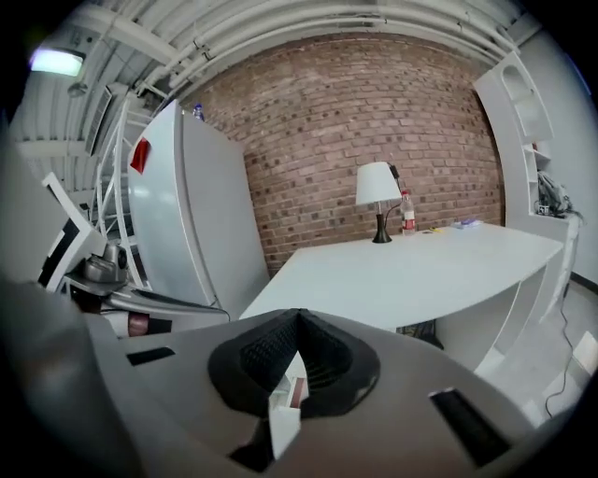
Where along the depth axis is the desk at (420, 275), counting from the camera?
1: 288 millimetres
2: 429 millimetres
-> 1
What is the depth value of the point at (325, 205)?
1: 858 millimetres
2: 448 millimetres
3: 234 millimetres
-> 1
need distance the desk at (420, 275) to the point at (375, 238)
1: 778 millimetres
2: 531 millimetres
3: 363 millimetres
4: 248 millimetres
-> 3
I'm trying to figure out if the point at (375, 238) or the point at (392, 285) is closer to the camera. Which?
1: the point at (375, 238)
2: the point at (392, 285)
-> 2
What's the camera's distance to the point at (202, 196)?
1: 483 millimetres
2: 241 millimetres
3: 967 millimetres
4: 1937 millimetres
-> 1
distance camera the point at (253, 194)
1: 359 millimetres
2: 222 millimetres
3: 580 millimetres
4: 940 millimetres
-> 4
What is the distance between the camera and the point at (319, 151)?
1: 5039 millimetres
2: 790 millimetres
3: 1465 millimetres
4: 2717 millimetres
-> 2
Compute the depth of the point at (298, 131) in camera coordinates.
1: 1540 millimetres
2: 780 millimetres
-> 2
